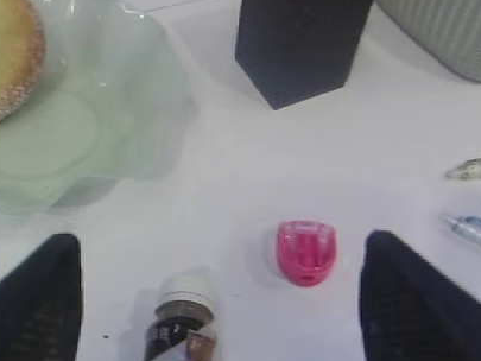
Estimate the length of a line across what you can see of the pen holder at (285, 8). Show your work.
True span ≈ 9.4 cm
Edges: (241, 11), (364, 26)
Span in pixels = √((364 - 241)² + (26 - 11)²) = 124 px
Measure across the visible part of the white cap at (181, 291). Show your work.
True span ≈ 3.0 cm
Edges: (161, 288), (215, 298)
Span in pixels = √((215 - 161)² + (298 - 288)²) = 55 px
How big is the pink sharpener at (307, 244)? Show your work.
True span ≈ 4.0 cm
Edges: (307, 221), (307, 285)
Span in pixels = 285 - 221 = 64 px
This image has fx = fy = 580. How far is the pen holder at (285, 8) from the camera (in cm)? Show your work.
Distance = focal length × true span / span in pixels = 580 × 9.4 / 124 = 44.0 cm
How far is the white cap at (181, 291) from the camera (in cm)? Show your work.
Distance = focal length × true span / span in pixels = 580 × 3.0 / 55 = 31.6 cm
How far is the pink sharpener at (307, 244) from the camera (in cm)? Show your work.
Distance = focal length × true span / span in pixels = 580 × 4.0 / 64 = 36.2 cm
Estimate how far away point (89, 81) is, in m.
0.472
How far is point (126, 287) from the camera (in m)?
0.362
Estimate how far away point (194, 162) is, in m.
0.431
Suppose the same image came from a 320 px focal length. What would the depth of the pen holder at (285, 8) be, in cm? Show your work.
Distance = focal length × true span / span in pixels = 320 × 9.4 / 124 = 24.3 cm
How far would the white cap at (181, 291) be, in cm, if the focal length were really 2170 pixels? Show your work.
Distance = focal length × true span / span in pixels = 2170 × 3.0 / 55 = 118.4 cm
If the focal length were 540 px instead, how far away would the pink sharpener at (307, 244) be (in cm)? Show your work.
Distance = focal length × true span / span in pixels = 540 × 4.0 / 64 = 33.8 cm
